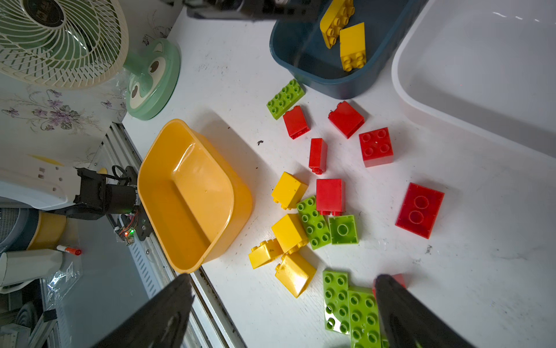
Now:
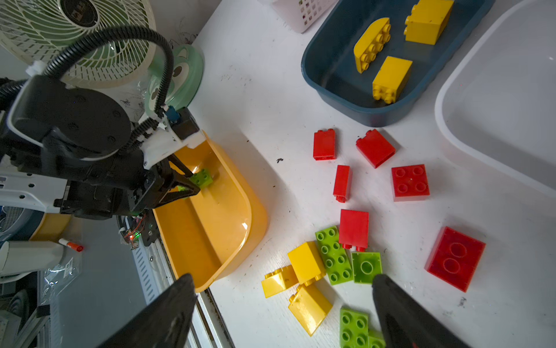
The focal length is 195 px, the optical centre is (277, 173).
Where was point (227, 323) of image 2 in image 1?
[223, 300]
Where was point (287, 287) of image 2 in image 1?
[272, 257]
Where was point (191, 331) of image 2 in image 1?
[191, 315]
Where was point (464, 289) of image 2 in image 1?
[427, 236]
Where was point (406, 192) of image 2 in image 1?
[372, 155]
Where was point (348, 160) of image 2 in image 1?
[323, 134]
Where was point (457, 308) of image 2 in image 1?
[424, 255]
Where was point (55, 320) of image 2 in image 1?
[62, 322]
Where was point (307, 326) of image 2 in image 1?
[294, 290]
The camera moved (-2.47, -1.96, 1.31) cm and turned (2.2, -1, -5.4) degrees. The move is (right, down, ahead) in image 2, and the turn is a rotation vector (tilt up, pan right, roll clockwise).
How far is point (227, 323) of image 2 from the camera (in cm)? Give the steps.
Same point in image 1: (223, 300)
Lens distortion: small, but non-square pixels can throw off triangulation
Depth ~ 31.0 cm
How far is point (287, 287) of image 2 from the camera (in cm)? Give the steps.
Same point in image 1: (272, 257)
Lens distortion: small, but non-square pixels can throw off triangulation
Depth ~ 23.7 cm
